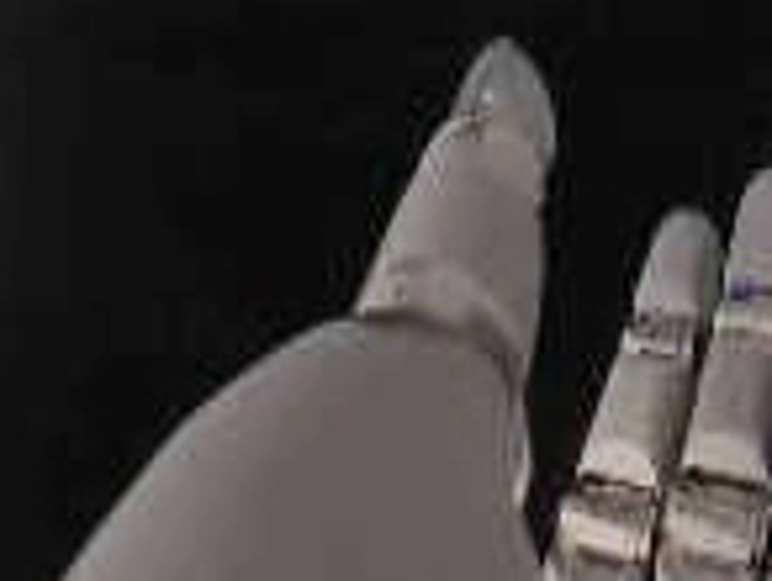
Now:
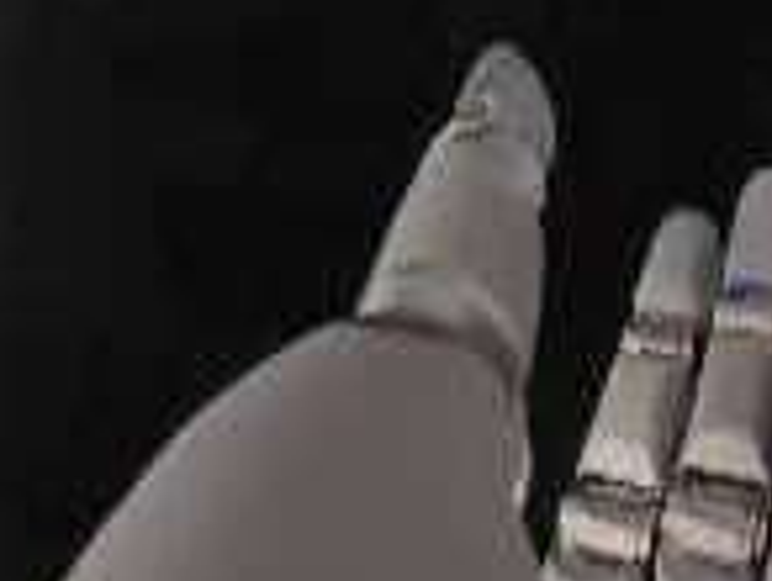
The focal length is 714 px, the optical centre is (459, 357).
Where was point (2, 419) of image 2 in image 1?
[3, 385]
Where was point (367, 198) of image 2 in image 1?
[368, 182]
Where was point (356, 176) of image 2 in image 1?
[358, 161]
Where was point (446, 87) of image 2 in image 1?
[448, 80]
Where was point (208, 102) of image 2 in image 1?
[214, 81]
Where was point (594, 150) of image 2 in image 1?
[595, 149]
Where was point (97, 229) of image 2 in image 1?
[102, 201]
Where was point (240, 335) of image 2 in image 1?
[240, 312]
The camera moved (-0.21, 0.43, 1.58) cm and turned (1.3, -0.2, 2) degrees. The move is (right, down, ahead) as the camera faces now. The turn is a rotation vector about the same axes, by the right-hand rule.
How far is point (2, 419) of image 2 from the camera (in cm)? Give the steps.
Same point in image 1: (3, 385)
Lens distortion: too large to triangulate
Depth ≈ 82.7 cm
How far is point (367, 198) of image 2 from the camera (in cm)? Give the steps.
Same point in image 1: (368, 182)
Lens distortion: too large to triangulate
Depth ≈ 76.6 cm
